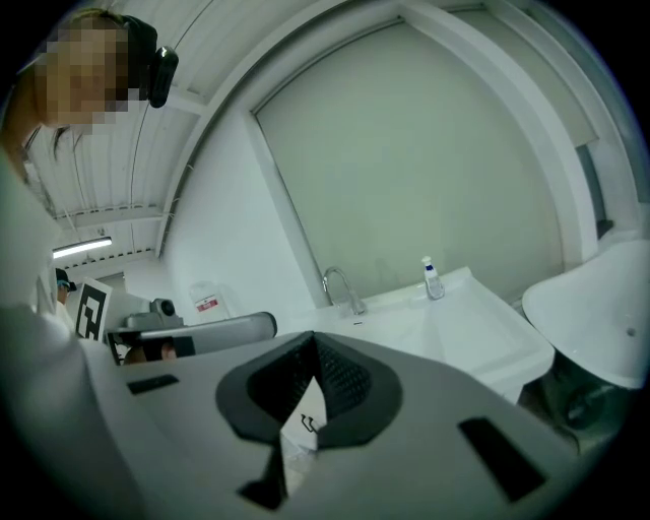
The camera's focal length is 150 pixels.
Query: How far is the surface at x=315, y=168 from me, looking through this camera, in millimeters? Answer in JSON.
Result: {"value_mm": 832}
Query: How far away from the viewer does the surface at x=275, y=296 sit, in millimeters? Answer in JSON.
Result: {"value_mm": 945}
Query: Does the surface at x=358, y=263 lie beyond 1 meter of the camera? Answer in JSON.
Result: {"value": false}
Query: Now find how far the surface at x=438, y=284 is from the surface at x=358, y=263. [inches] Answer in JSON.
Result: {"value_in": 16.6}
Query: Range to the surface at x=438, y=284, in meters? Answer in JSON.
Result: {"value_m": 0.467}
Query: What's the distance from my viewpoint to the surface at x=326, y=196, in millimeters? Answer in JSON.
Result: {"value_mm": 836}
